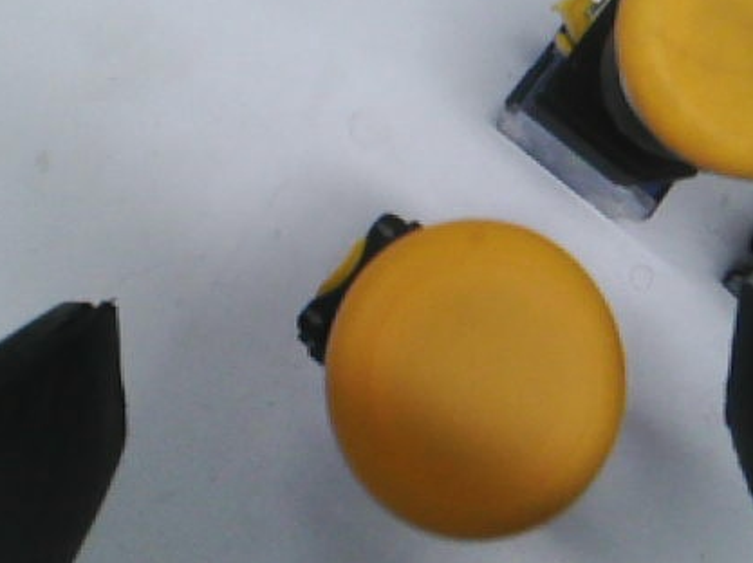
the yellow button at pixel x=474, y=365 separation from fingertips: 12 mm
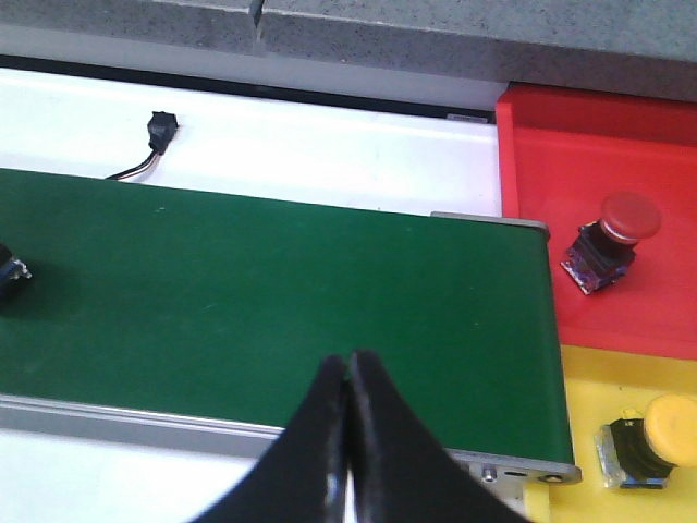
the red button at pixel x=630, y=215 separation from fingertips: 291 mm
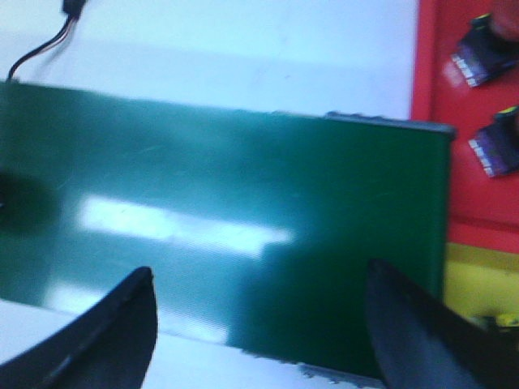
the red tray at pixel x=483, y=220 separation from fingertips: 235 mm
